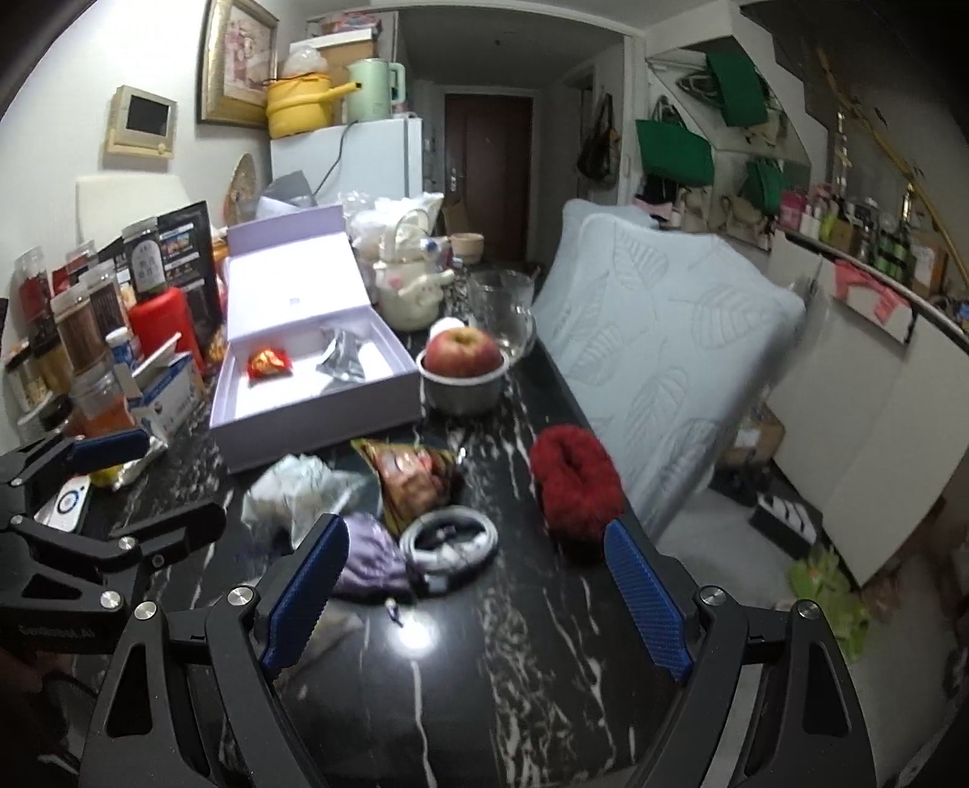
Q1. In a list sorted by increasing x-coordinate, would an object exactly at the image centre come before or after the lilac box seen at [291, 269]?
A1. After.

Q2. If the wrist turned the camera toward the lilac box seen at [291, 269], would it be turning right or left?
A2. Left.

